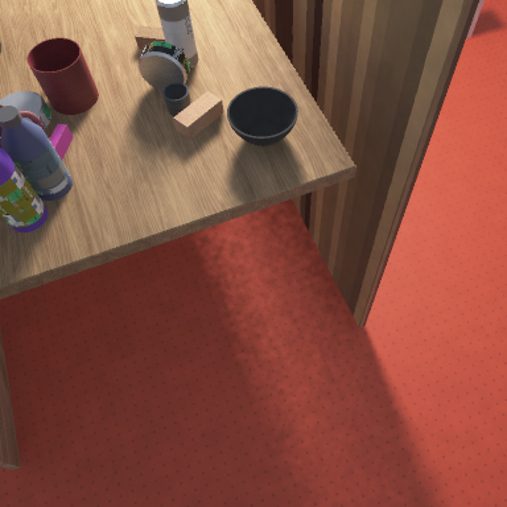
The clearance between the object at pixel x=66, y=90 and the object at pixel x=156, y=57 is 83 mm.
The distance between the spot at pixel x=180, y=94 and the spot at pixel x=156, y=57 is 72 mm.
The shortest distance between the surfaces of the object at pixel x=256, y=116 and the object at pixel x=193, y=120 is 37 mm.
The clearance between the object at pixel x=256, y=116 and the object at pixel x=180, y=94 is 85 mm.
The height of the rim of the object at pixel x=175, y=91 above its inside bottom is 32 mm.
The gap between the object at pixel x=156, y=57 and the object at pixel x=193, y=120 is 47 mm.
